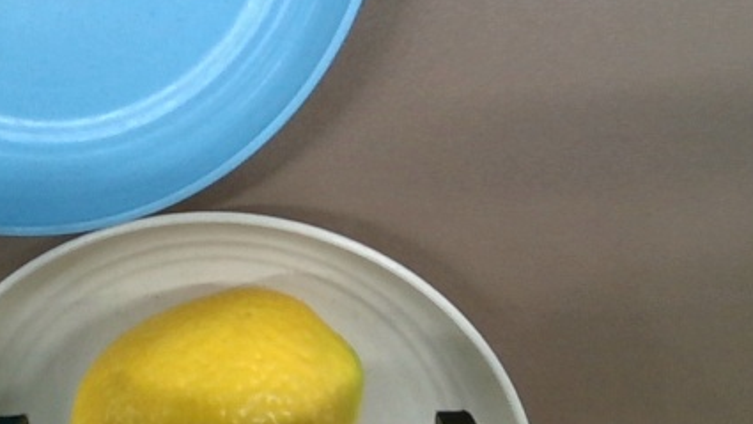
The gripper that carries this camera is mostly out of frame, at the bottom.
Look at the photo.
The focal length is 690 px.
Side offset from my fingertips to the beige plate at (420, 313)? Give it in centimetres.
5.3 right

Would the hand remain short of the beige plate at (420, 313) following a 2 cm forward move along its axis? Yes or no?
Yes

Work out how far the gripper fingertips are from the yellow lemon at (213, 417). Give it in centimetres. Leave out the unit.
0.6

